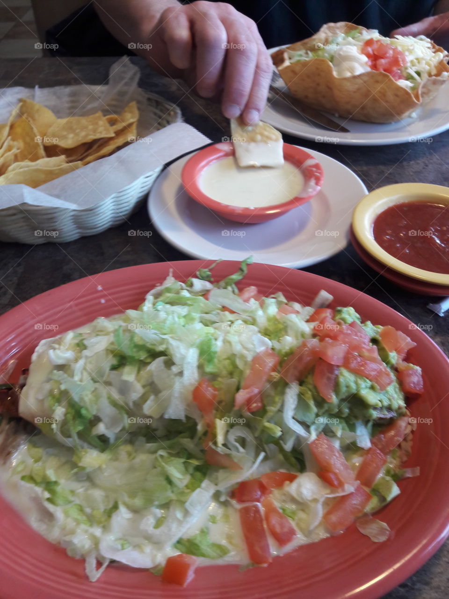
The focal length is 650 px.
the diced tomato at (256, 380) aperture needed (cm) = 1.1
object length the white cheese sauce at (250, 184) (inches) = 3.3
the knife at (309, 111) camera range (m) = 0.611
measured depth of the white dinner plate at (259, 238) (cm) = 49.0
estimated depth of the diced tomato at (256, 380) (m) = 0.353
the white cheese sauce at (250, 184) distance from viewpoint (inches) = 20.3
